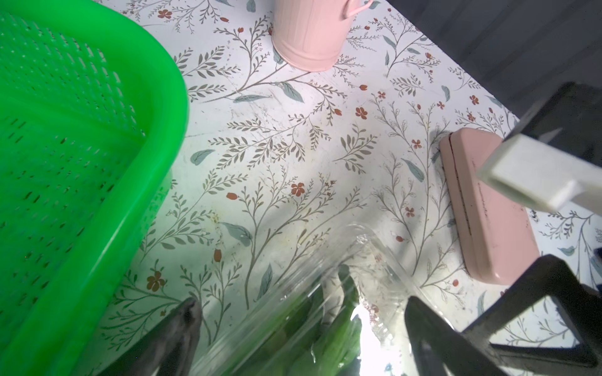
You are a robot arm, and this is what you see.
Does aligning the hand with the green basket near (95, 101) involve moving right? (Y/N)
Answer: N
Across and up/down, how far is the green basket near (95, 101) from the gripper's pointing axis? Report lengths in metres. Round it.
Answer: It's 0.16 metres to the left and 0.07 metres up in the gripper's frame.
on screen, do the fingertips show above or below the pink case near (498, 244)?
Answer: The fingertips appear below the pink case near (498, 244) in the image.
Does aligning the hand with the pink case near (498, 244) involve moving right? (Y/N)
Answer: Y
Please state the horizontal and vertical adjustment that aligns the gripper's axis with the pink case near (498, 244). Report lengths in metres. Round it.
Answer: The alignment correction needed for the pink case near (498, 244) in the gripper's own frame is 0.20 metres to the right and 0.05 metres down.
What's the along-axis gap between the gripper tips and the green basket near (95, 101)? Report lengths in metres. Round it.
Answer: 0.11 metres in the pointing direction.
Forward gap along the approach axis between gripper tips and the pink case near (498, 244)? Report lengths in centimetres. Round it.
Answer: Estimated 10 centimetres.
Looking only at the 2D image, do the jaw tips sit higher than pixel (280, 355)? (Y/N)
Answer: Y.
